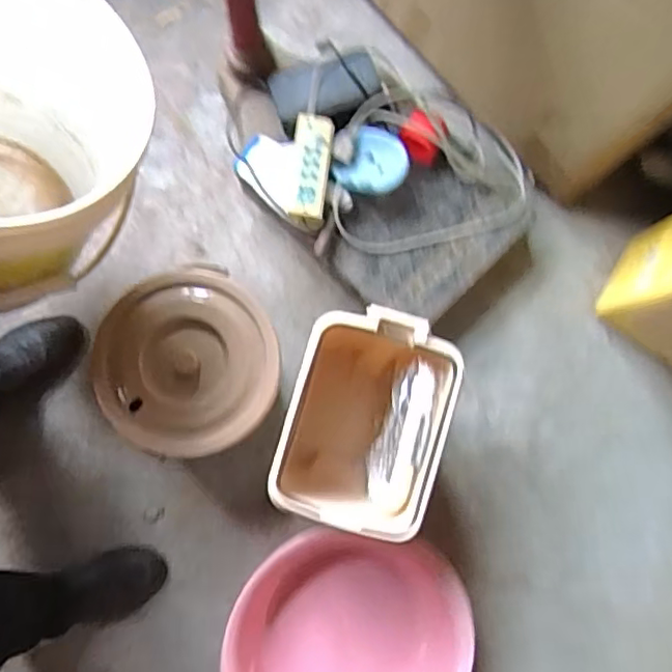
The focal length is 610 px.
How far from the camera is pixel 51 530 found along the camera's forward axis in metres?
1.037

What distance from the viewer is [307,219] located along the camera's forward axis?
3.165ft

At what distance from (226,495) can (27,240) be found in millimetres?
568

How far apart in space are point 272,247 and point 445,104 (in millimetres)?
377

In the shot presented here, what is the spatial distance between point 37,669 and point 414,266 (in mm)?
891

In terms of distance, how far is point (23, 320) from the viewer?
106.5 cm

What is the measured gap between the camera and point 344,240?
3.203 ft

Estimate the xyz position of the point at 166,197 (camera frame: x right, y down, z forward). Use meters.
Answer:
(-0.298, -0.243, 1.076)

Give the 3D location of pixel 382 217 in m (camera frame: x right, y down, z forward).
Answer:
(0.073, -0.189, 0.976)

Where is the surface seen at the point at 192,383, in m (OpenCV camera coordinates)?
(-0.196, 0.064, 0.837)

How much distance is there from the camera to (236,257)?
1.084 m

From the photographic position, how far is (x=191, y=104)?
1118 mm

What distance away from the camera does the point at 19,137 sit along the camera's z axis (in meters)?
0.850

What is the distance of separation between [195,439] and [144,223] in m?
0.449

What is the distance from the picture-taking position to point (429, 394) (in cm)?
77.4

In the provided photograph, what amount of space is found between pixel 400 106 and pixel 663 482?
2.454 ft

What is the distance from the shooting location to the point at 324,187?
0.936 m

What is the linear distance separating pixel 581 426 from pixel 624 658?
37.8 centimetres
